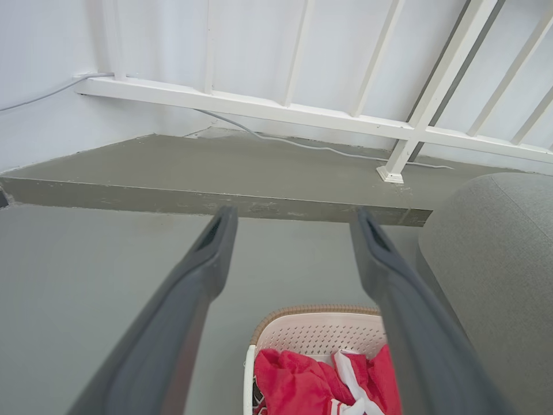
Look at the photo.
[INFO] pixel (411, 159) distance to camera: 102.7 cm.
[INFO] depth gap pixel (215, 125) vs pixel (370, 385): 48.0 cm.
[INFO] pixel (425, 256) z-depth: 62.0 cm.
